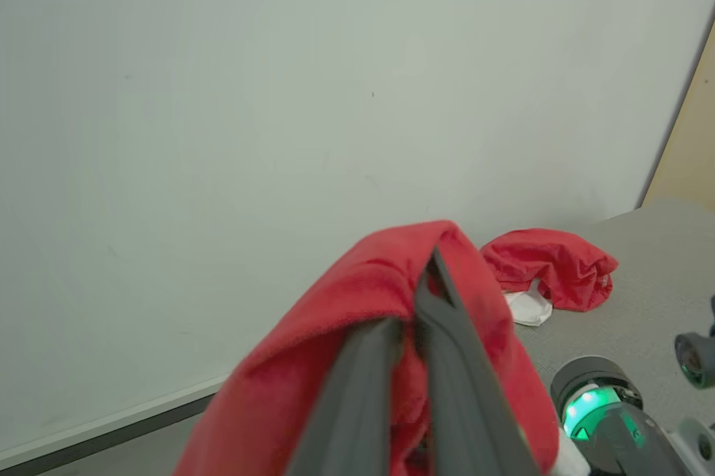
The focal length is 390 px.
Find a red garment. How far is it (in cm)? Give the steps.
Location: (546, 255)
Opposite edges: (487, 244), (611, 287)
Span in pixels = sqrt((611 - 487)^2 + (287 - 244)^2) = 131 px
Actual span ≈ 20.4 cm
Depth = focal length * actual span / span in pixels = 390 * 20.4 / 131 = 60.7 cm
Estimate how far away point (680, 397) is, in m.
0.448
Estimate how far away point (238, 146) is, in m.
0.580
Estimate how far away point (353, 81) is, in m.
0.651
